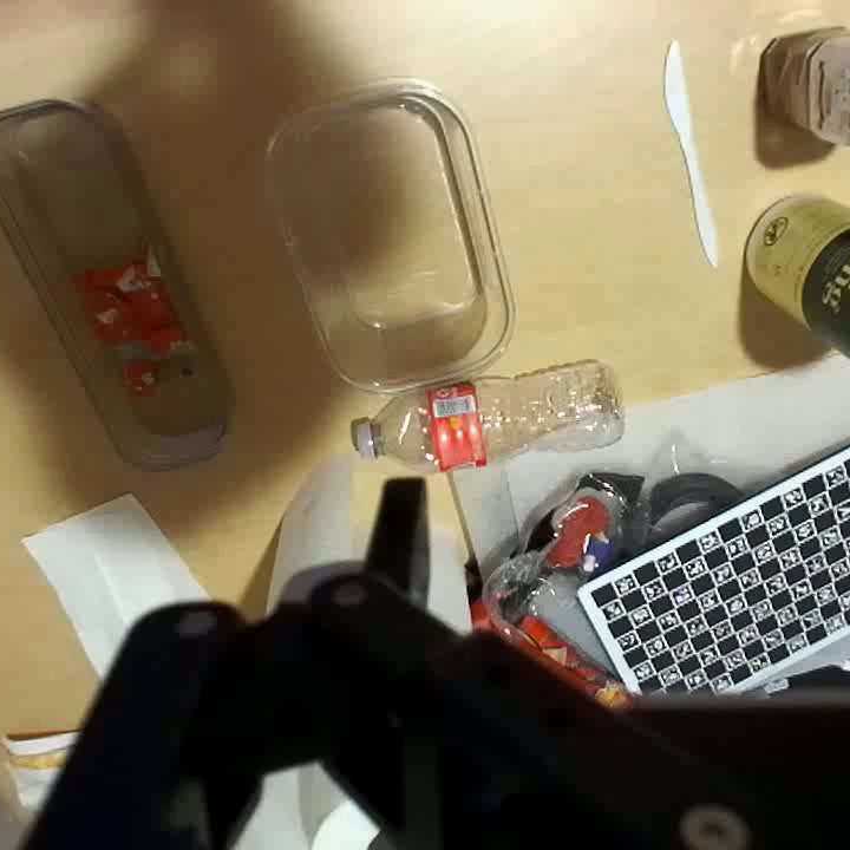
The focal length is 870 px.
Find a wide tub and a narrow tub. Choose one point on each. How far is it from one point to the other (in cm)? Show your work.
Wide tub: pixel (394, 236), depth ≈ 62.2 cm
Narrow tub: pixel (53, 196), depth ≈ 58.1 cm
Difference in the image plane ≈ 22.4 cm
Depth difference = 62.2 − 58.1 = 4.1 cm
Distance = √(difference in the image plane² + depth difference²) = √(22.4² + 4.1²) = 22.8 cm
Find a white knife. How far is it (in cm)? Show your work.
Position in the image: (692, 154)
Opposite edges: (668, 51), (710, 264)
Size in the image = √((710 − 668)² + (264 − 51)²) = 217 px
True size ≈ 15.6 cm
Depth = focal length × true size ÷ size in the image = 870 × 15.6 ÷ 217 = 62.5 cm
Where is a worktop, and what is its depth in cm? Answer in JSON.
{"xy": [573, 200], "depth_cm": 62.8}
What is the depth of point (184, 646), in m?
0.10
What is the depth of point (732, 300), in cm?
68.0
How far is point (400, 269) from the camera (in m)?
0.63
